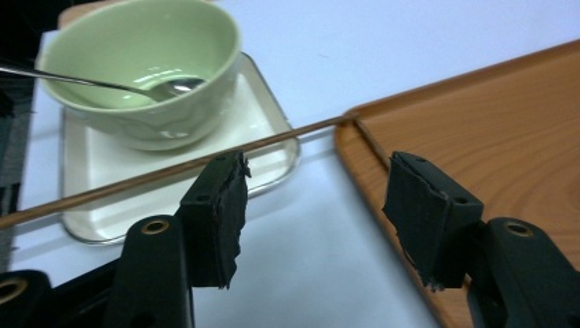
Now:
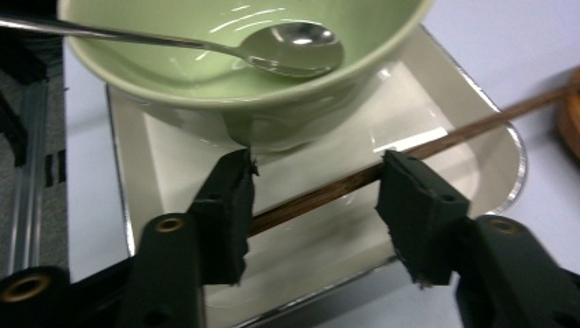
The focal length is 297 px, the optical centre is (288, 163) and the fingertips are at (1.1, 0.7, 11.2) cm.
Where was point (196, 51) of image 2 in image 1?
[122, 92]
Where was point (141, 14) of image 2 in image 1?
[90, 68]
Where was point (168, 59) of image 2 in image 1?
[105, 96]
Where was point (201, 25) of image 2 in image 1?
[128, 77]
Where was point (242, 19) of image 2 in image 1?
[154, 76]
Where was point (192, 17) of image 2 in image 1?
[122, 71]
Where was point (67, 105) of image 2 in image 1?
[33, 123]
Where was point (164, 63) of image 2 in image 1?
[103, 98]
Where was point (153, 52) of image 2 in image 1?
[96, 91]
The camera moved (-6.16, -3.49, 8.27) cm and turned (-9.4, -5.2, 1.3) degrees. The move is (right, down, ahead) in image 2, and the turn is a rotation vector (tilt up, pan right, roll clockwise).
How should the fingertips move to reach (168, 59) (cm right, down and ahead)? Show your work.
Same point in image 1: (105, 96)
Lens distortion: small
Without the rotation = (105, 96) rotated by (9.4, 5.2, -1.3) degrees = (130, 51)
Shift in x = 130 − 168 = -38 px
Pixels from centre = 130 − 288 = -158 px
Depth = (focal length × move right − pixels from centre × move ahead) / shift = (297 × (-6.16) − (-158) × 8.27) / (-38) = (-1829.52 − (-1306.66)) / (-38) = -522.86 / (-38) = 13.8 cm
Right of the camera = (x − centre x) × depth / focal length = (168 − 288) × 13.8 / 297 = -5.6 cm
Down from the camera = (y − centre y) × depth / focal length = (59 − 163) × 13.8 / 297 = -4.8 cm
Offset = (right, down, depth) − fingertips = (-5.6, -4.8, 13.8) − (1.1, 0.7, 11.2) = (-6.7, -5.5, 2.6) cm
Between the fingers? no
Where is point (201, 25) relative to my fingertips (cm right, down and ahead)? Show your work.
Same point in image 1: (128, 77)
Lens distortion: small
Without the rotation = (128, 77) rotated by (9.4, 5.2, -1.3) degrees = (150, 30)
Shift in x = 150 − 201 = -51 px
Pixels from centre = 150 − 288 = -138 px
Depth = (focal length × move right − pixels from centre × move ahead) / shift = (297 × (-6.16) − (-138) × 8.27) / (-51) = (-1829.52 − (-1141.26)) / (-51) = -688.26 / (-51) = 13.5 cm
Right of the camera = (x − centre x) × depth / focal length = (201 − 288) × 13.5 / 297 = -4.0 cm
Down from the camera = (y − centre y) × depth / focal length = (25 − 163) × 13.5 / 297 = -6.3 cm
Offset = (right, down, depth) − fingertips = (-4.0, -6.3, 13.5) − (1.1, 0.7, 11.2) = (-5.1, -7.0, 2.3) cm
Between the fingers? no
